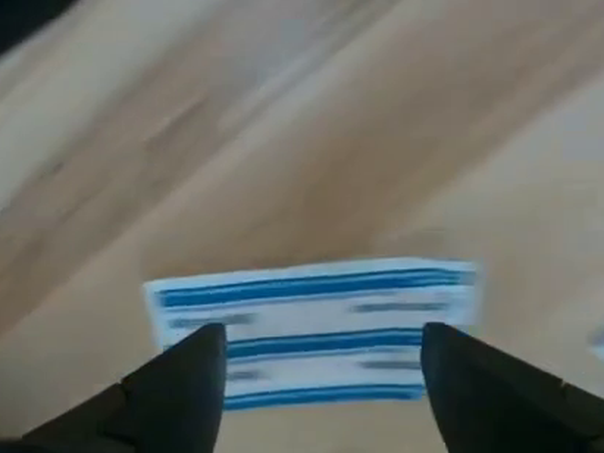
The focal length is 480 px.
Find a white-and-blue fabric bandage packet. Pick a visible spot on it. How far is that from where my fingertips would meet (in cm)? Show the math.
Where the fingertips would meet: pixel (328, 348), depth ≈ 11.0 cm
White-and-blue fabric bandage packet: pixel (325, 321), depth ≈ 13.4 cm
Ahead = object depth − fingertip depth = 13.4 − 11.0 = 2.4 cm
Right of the fingertips ≈ 0.2 cm
Down from the fingertips ≈ -0.3 cm
Total distance = √(ahead² + right² + down²) = √(2.4² + 0.2² + (-0.3)²) = 2.4 cm
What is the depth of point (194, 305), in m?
0.14
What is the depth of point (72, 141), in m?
0.13
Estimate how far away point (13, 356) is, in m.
0.15
